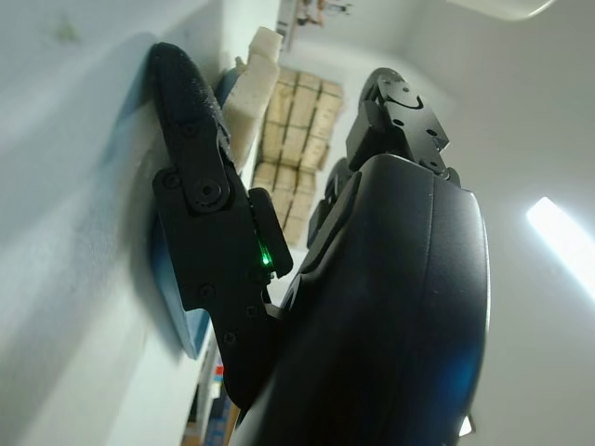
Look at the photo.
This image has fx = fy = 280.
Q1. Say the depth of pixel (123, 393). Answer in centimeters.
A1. Roughly 14.5 centimeters.

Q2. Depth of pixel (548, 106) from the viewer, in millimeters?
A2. I'd estimate 2141 millimeters.

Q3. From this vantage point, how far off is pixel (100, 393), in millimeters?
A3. Depth: 117 millimeters.

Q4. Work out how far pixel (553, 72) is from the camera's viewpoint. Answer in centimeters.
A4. Around 210.7 centimeters.

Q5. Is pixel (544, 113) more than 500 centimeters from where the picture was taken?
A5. No.

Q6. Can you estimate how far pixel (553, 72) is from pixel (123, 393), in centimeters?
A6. Roughly 316.8 centimeters.

